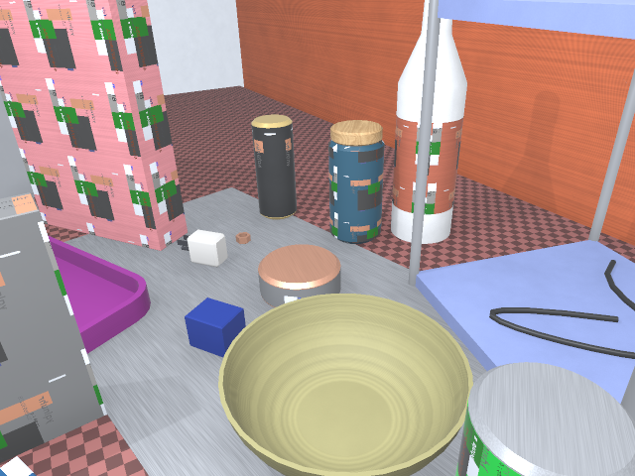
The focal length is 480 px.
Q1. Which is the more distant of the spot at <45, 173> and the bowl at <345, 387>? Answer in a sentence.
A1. That's the spot at <45, 173>.

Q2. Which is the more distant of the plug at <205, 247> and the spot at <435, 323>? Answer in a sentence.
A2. That's the plug at <205, 247>.

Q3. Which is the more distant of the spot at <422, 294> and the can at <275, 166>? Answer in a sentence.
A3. That's the can at <275, 166>.

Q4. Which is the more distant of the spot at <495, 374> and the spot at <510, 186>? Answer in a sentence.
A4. That's the spot at <510, 186>.

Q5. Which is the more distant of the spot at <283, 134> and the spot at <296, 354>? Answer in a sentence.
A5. That's the spot at <283, 134>.

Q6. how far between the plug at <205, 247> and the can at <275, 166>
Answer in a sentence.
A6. It comes to 14.9 cm.

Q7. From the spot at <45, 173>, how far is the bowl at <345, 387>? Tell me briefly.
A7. Around 48.9 cm.

